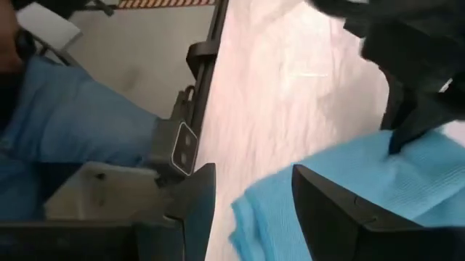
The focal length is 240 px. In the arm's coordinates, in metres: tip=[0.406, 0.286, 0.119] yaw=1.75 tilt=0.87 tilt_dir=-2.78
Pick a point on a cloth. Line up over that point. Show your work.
Cloth: pixel (410, 181)
Going straight down, the gripper lands at: (271, 213)
Offset right in the image ≈ 0.127 m
Offset up in the image ≈ 0.026 m
Image right, in the arm's axes = (cos(yaw), sin(yaw)) = (cos(1.75), sin(1.75)) = (-0.178, 0.984)
Image up, in the arm's axes = (-sin(yaw), cos(yaw)) = (-0.984, -0.178)
Move = offset right × image right + offset up × image up = 0.127 × (-0.178, 0.984) + 0.026 × (-0.984, -0.178) = (-0.048, 0.120) m
Goal = tip + move = (0.406, 0.286) + (-0.048, 0.120) = (0.358, 0.406) m
Distance to move = √((-0.048)² + 0.120²) = 0.129 m
Lined up already (within 0.02 m)? 0.129 ≥ 0.02, so no
